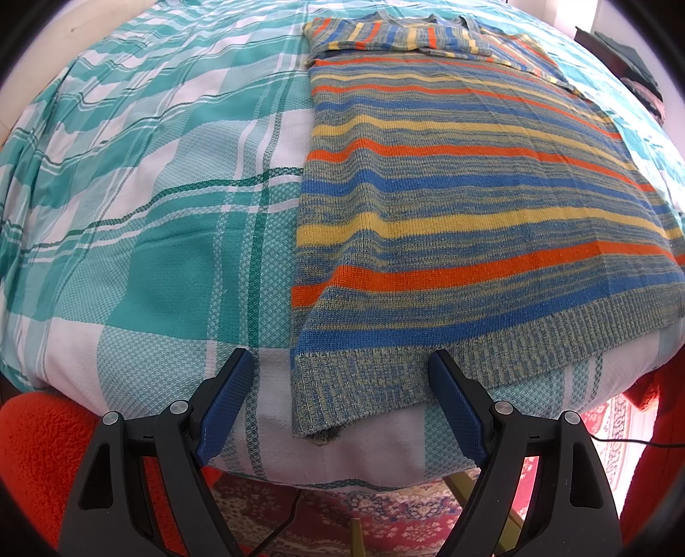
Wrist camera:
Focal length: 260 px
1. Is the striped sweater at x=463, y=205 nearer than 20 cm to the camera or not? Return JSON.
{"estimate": true}
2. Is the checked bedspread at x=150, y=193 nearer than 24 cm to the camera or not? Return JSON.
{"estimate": true}
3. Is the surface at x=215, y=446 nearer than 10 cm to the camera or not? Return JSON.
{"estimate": true}
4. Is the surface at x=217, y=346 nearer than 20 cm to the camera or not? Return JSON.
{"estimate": true}
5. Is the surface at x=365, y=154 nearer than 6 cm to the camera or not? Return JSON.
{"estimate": false}
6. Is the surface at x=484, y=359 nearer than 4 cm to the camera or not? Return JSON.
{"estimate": false}
